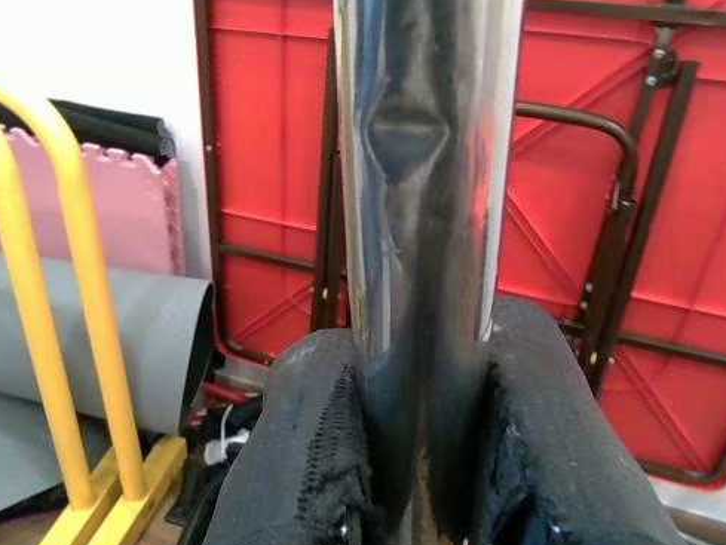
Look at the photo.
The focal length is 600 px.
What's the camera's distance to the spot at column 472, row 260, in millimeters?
From the lens, the spot at column 472, row 260 is about 65 mm away.

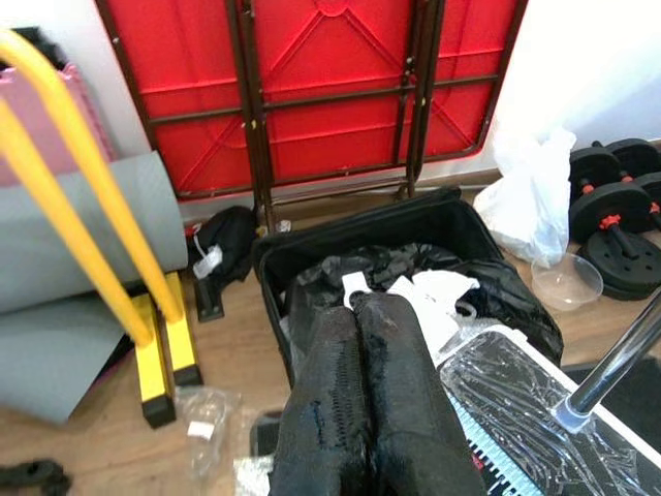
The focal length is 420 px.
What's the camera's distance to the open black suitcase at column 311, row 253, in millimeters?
From the lens, the open black suitcase at column 311, row 253 is about 866 mm away.

